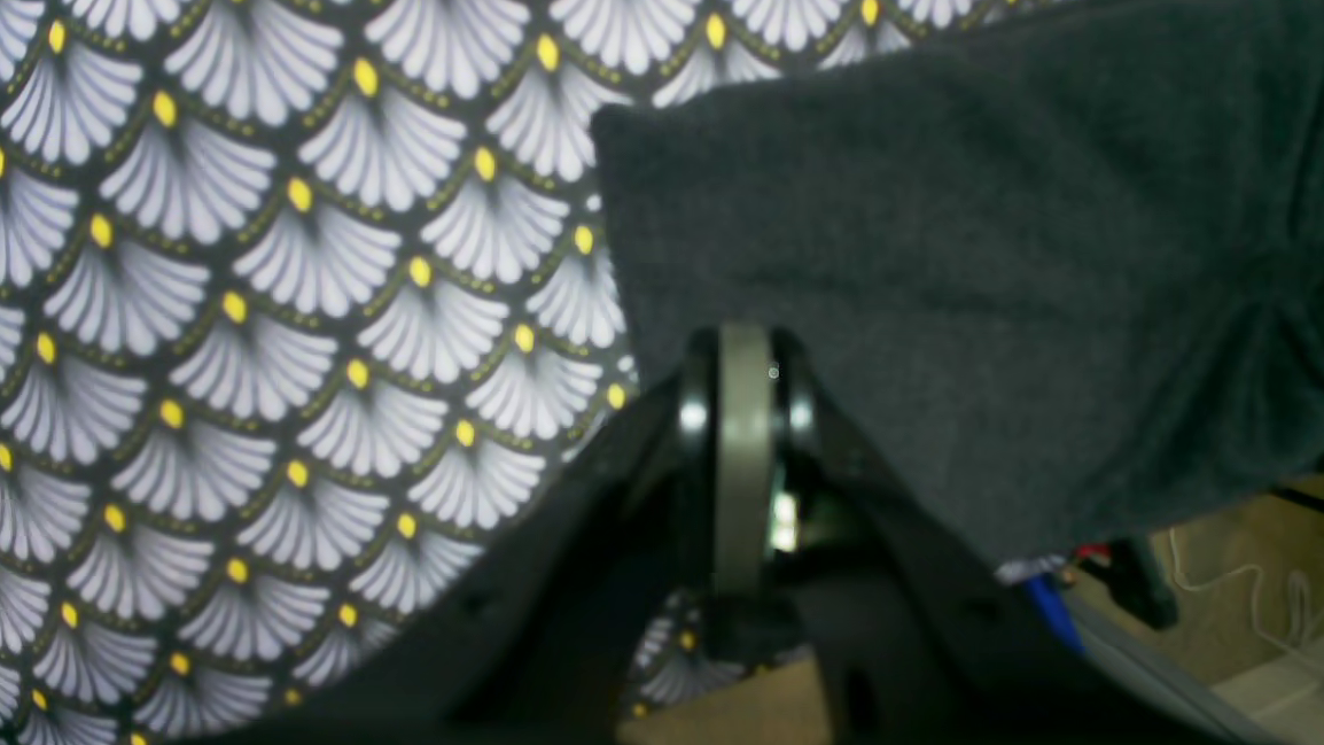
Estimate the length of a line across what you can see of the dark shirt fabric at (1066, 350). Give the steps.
Real size ≈ 14.4 cm
Endpoints: (989, 28), (1111, 536)
Size in the image = √((1111 - 989)² + (536 - 28)²) = 522 px
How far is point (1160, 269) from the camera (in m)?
0.171
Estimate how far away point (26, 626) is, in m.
0.142
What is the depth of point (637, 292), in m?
0.140
